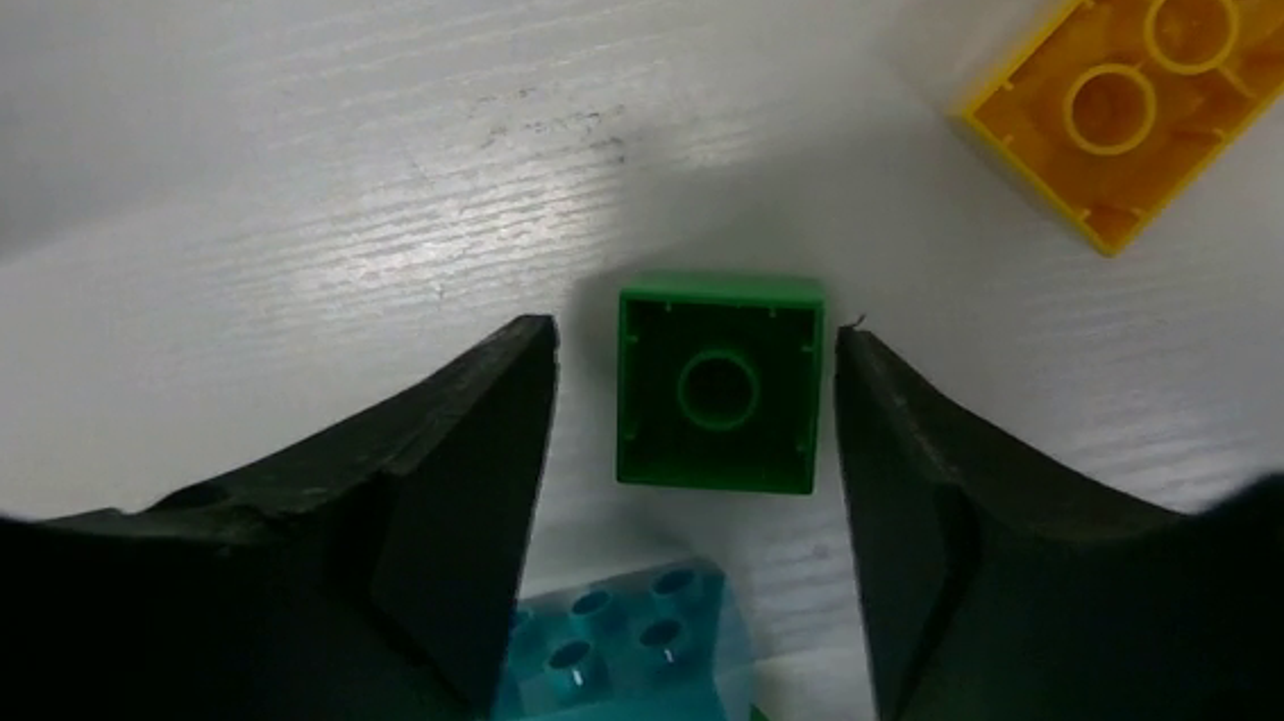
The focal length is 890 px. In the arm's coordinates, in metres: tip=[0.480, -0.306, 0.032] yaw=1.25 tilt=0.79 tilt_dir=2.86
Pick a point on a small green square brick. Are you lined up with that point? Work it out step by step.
Small green square brick: pixel (722, 386)
Spot straight below the gripper: (689, 343)
Gap right in the picture ≈ 0.006 m
Gap up in the picture ≈ -0.005 m
Picture right, in the arm's axes = (cos(yaw), sin(yaw)) = (cos(1.25), sin(1.25)) = (0.315, 0.949)
Picture up, in the arm's axes = (-sin(yaw), cos(yaw)) = (-0.949, 0.315)
Move = gap right × picture right + gap up × picture up = 0.006 × (0.315, 0.949) + (-0.005) × (-0.949, 0.315) = (0.007, 0.004) m
Goal = tip + move = (0.480, -0.306) + (0.007, 0.004) = (0.487, -0.302) m
Distance to move = √(0.007² + 0.004²) = 0.008 m
Lined up (within 0.02 m)? 0.008 < 0.02, so yes
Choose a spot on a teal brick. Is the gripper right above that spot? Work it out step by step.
Teal brick: pixel (615, 679)
Spot straight below the gripper: (689, 343)
Gap right in the picture ≈ -0.010 m
Gap up in the picture ≈ -0.053 m
Picture right, in the arm's axes = (cos(yaw), sin(yaw)) = (cos(1.25), sin(1.25)) = (0.315, 0.949)
Picture up, in the arm's axes = (-sin(yaw), cos(yaw)) = (-0.949, 0.315)
Move = gap right × picture right + gap up × picture up = -0.010 × (0.315, 0.949) + (-0.053) × (-0.949, 0.315) = (0.047, -0.026) m
Goal = tip + move = (0.480, -0.306) + (0.047, -0.026) = (0.527, -0.332) m
Distance to move = √(0.047² + (-0.026)²) = 0.054 m
Lined up (within 0.02 m)? 0.054 ≥ 0.02, so no
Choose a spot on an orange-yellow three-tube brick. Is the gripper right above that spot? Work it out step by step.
Orange-yellow three-tube brick: pixel (1201, 14)
Spot straight below the gripper: (689, 343)
Gap right in the picture ≈ 0.076 m
Gap up in the picture ≈ 0.051 m
Picture right, in the arm's axes = (cos(yaw), sin(yaw)) = (cos(1.25), sin(1.25)) = (0.315, 0.949)
Picture up, in the arm's axes = (-sin(yaw), cos(yaw)) = (-0.949, 0.315)
Move = gap right × picture right + gap up × picture up = 0.076 × (0.315, 0.949) + 0.051 × (-0.949, 0.315) = (-0.024, 0.088) m
Goal = tip + move = (0.480, -0.306) + (-0.024, 0.088) = (0.456, -0.218) m
Distance to move = √((-0.024)² + 0.088²) = 0.091 m
Lined up (within 0.02 m)? 0.091 ≥ 0.02, so no
